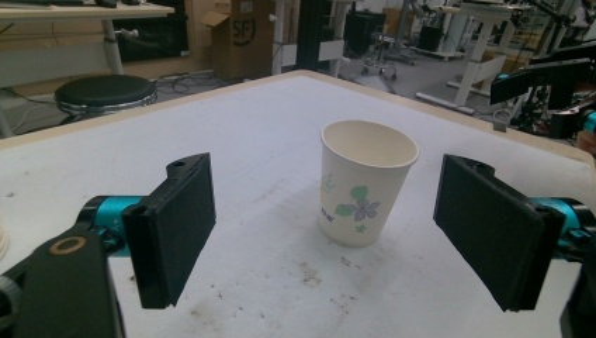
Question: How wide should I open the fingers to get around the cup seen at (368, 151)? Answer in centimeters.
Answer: 5.6 centimeters

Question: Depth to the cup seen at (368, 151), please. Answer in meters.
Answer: 0.247 meters

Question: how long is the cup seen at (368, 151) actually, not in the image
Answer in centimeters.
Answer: 9.5 centimeters

